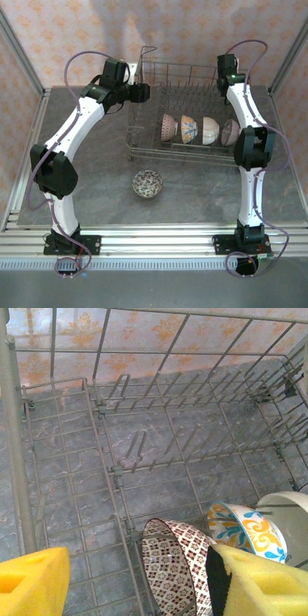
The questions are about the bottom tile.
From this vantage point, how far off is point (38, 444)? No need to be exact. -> roughly 36 centimeters
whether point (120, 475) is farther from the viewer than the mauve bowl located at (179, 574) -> yes
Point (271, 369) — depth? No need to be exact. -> roughly 64 centimeters
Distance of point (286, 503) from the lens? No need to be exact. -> roughly 34 centimeters
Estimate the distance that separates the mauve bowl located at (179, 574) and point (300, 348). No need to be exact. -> roughly 63 centimeters
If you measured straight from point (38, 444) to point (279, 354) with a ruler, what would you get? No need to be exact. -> roughly 61 centimeters
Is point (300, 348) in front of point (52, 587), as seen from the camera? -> no
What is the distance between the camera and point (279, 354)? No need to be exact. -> roughly 65 centimeters
